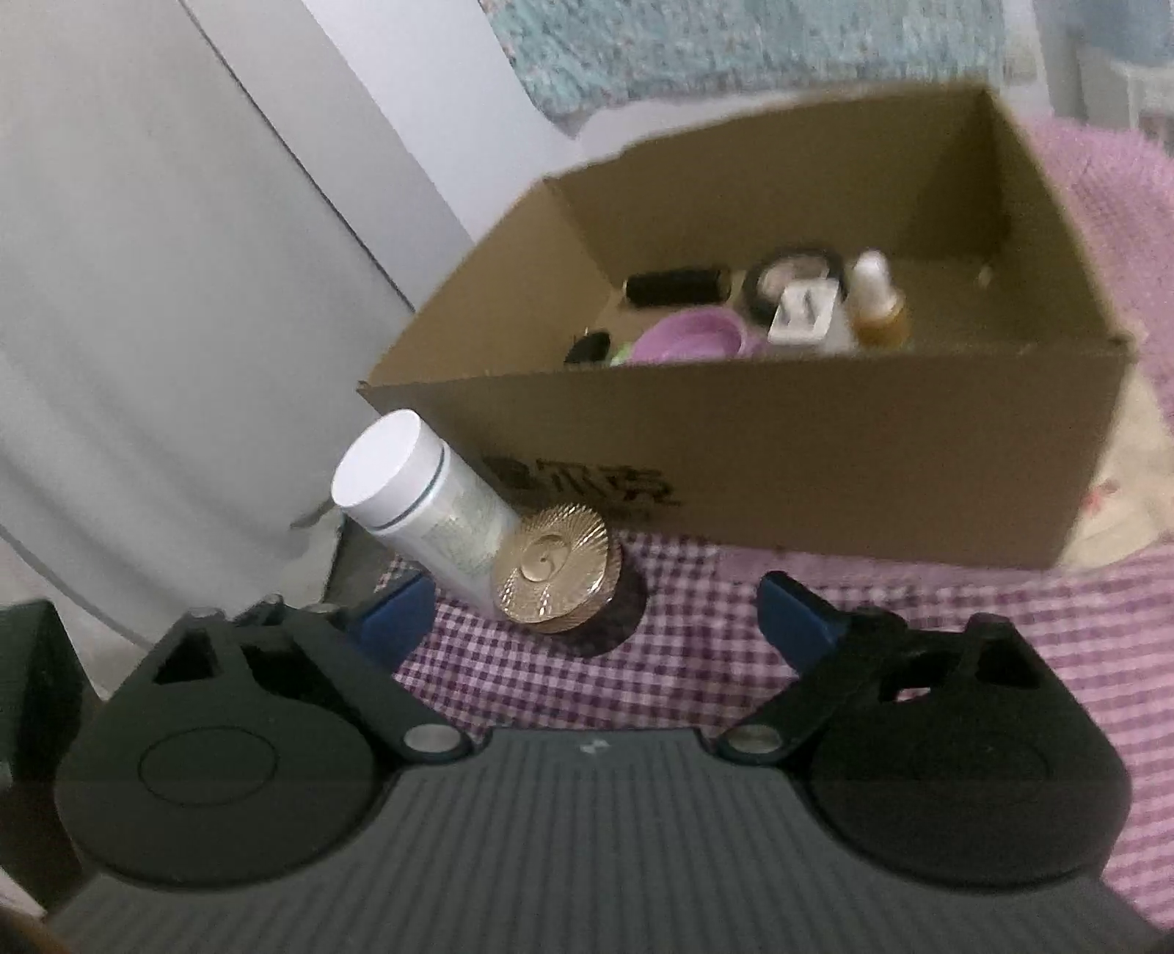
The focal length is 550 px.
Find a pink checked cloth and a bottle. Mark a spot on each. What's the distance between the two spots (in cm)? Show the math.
Pink checked cloth: pixel (698, 664), depth ≈ 20.9 cm
Bottle: pixel (401, 481), depth ≈ 20.5 cm
Difference across the image ≈ 14.0 cm
Depth difference = 20.9 - 20.5 = 0.4 cm
Total distance = √(difference across the image² + depth difference²) = √(14.0² + 0.4²) = 14.0 cm
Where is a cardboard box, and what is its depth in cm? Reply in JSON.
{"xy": [960, 445], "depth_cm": 12.9}
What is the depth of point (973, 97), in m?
0.192
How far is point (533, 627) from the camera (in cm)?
21.2
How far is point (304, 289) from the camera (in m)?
1.070
